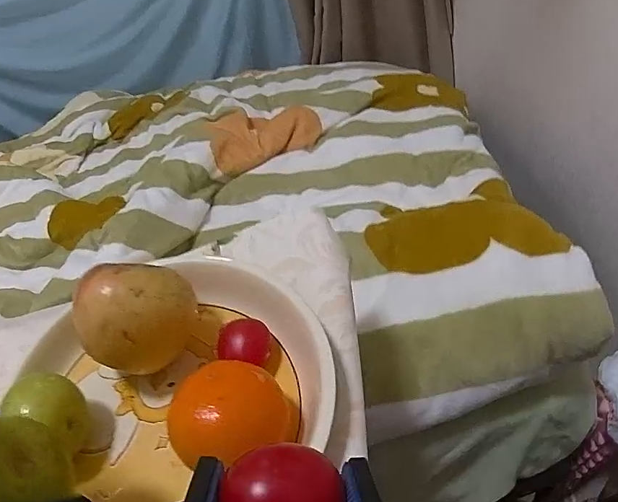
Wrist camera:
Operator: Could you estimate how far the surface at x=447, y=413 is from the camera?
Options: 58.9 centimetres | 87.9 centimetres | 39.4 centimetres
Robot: 39.4 centimetres
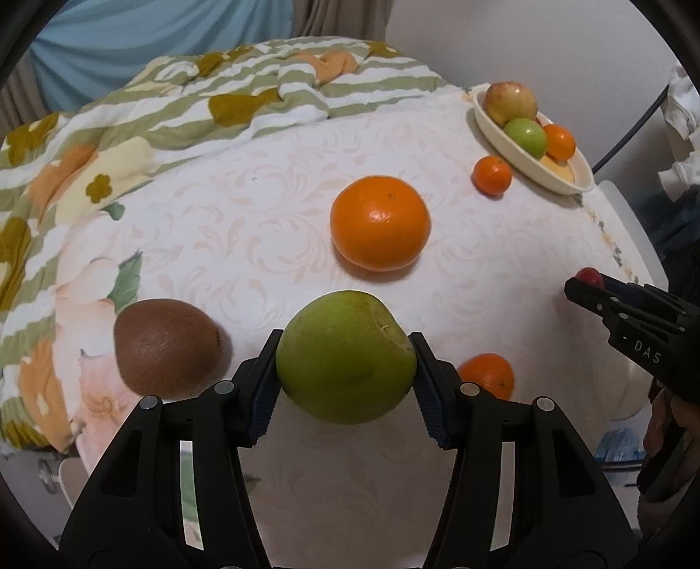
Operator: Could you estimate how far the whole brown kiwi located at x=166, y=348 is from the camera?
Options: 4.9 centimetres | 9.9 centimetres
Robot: 9.9 centimetres
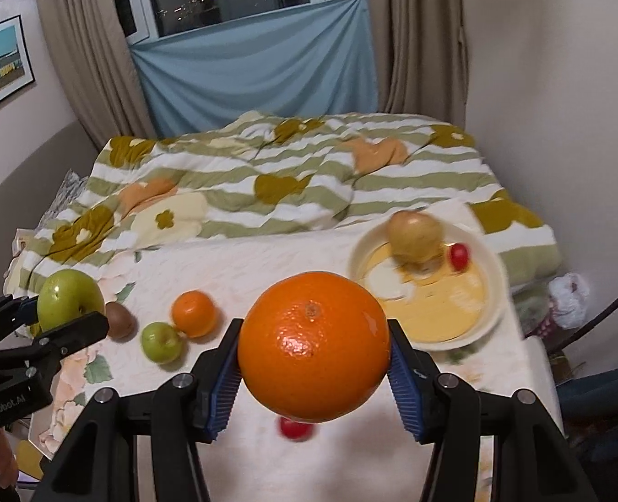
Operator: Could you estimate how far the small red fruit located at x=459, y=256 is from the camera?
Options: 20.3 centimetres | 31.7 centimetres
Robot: 31.7 centimetres
